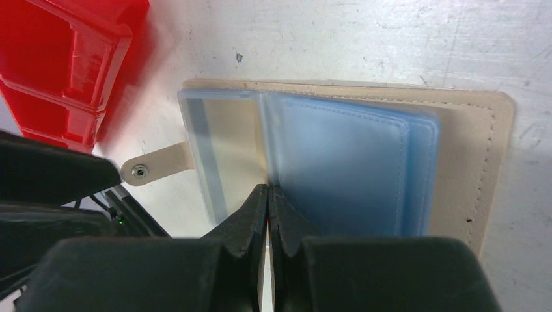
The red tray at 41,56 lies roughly 22 centimeters from the fingertips.
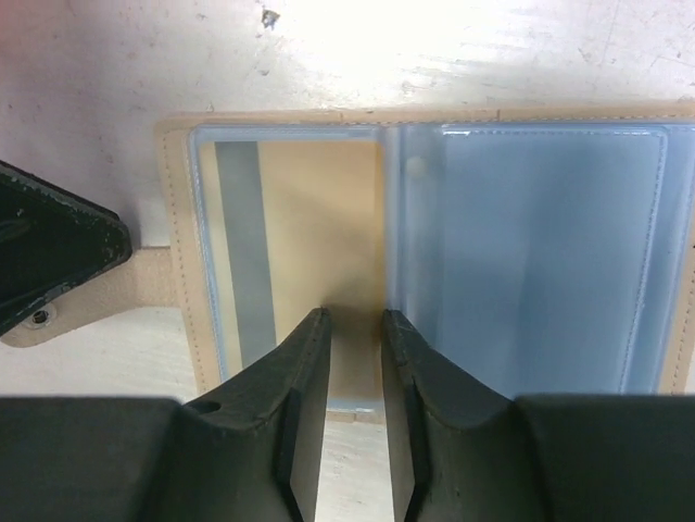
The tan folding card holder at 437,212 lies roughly 4 centimeters from the fingertips.
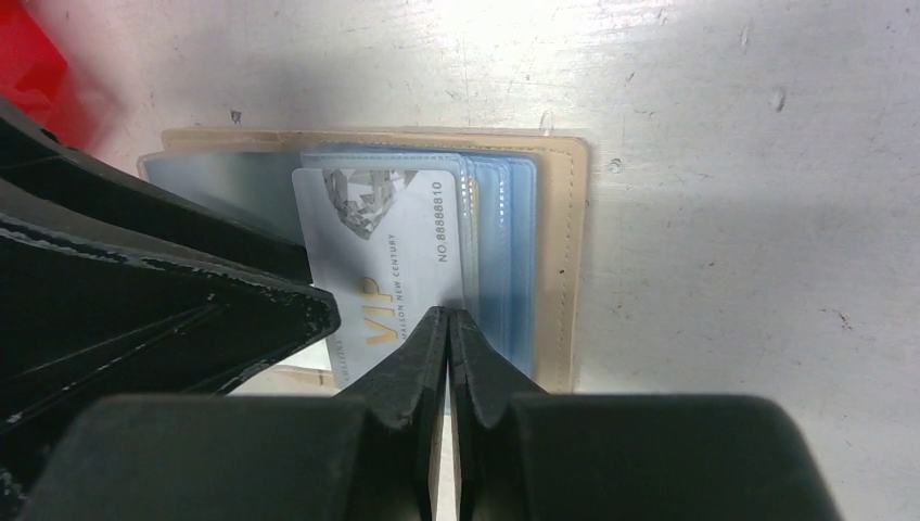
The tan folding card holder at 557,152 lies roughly 6 centimeters from the fingertips.
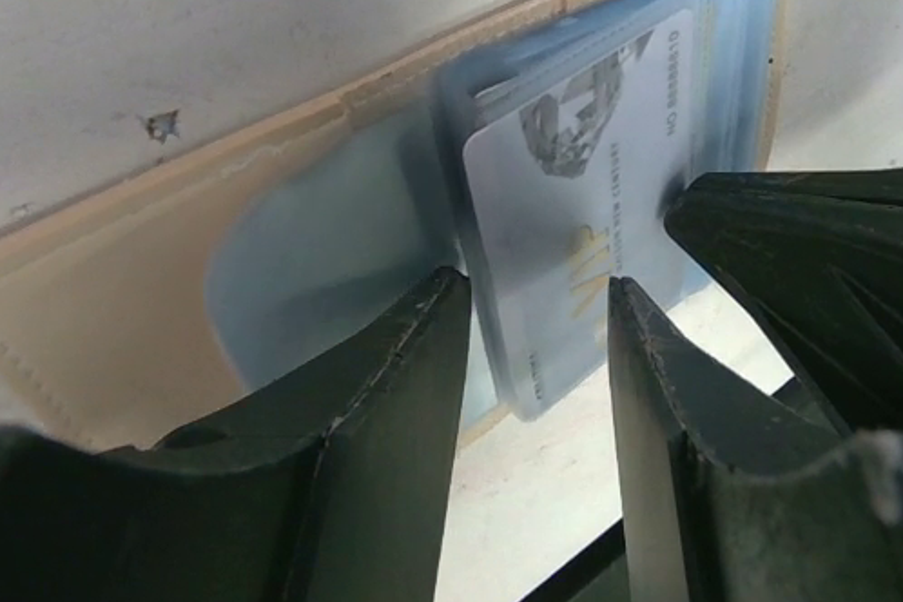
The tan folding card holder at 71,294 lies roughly 8 centimeters from the fingertips.
